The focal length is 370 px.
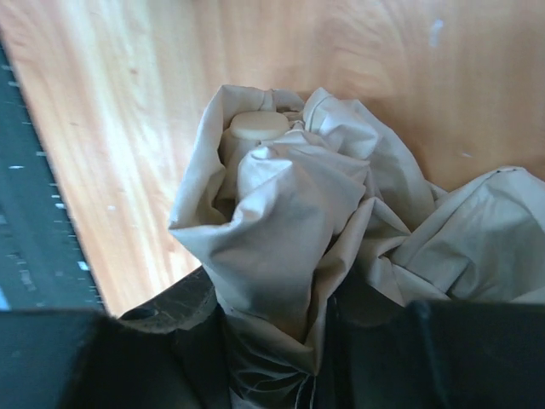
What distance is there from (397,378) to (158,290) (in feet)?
0.617

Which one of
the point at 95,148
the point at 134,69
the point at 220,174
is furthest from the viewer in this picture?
the point at 95,148

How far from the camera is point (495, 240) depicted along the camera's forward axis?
0.097 m

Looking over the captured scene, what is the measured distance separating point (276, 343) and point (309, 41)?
0.294 feet

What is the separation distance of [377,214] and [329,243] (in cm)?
2.0

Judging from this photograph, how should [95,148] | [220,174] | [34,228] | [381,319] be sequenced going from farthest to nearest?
[34,228] > [95,148] > [220,174] > [381,319]

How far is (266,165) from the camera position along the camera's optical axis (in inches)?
3.12

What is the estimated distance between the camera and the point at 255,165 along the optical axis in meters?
0.080

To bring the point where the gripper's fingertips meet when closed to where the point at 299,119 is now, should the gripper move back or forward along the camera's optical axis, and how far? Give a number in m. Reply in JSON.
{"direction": "back", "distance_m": 0.040}

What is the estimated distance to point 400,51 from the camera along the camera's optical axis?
10.4cm

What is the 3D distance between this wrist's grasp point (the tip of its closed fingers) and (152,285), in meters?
0.094

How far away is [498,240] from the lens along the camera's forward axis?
0.096 m

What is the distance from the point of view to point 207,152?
3.43 inches

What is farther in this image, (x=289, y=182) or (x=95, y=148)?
(x=95, y=148)

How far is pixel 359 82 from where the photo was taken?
113mm

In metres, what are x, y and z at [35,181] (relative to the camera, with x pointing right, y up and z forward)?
(-0.140, 0.013, 0.215)

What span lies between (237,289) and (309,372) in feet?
0.082

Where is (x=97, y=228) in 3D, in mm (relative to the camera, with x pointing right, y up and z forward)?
(-101, -14, 211)

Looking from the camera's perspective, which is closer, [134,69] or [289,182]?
[289,182]

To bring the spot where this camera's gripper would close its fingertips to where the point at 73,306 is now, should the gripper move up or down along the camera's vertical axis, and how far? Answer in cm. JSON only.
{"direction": "down", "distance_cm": 5.6}

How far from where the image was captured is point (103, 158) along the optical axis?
18.2cm

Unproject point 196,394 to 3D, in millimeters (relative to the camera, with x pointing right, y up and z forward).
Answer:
(-14, -34, 65)

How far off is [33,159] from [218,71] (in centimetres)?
14.0

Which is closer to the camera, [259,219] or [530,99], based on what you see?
[259,219]

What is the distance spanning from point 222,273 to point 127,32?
0.384 feet

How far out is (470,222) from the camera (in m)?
0.099

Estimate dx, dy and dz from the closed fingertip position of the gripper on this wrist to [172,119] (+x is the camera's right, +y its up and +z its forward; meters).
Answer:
(-0.037, 0.052, 0.003)
